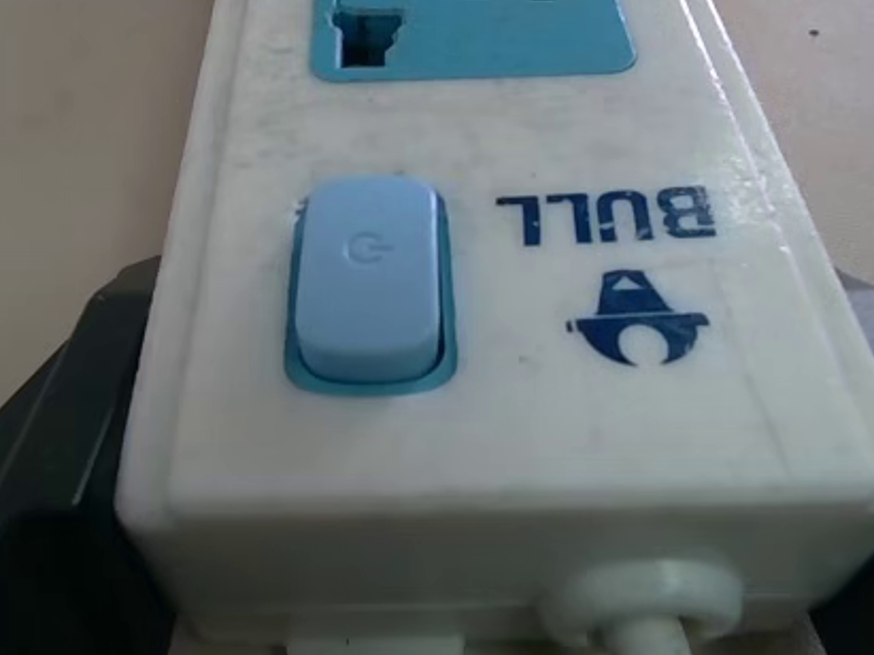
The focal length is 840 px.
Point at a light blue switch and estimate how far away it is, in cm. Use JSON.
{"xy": [366, 305], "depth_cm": 6.2}
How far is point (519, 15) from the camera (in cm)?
8.8
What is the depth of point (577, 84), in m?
0.081
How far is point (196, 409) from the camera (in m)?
0.061
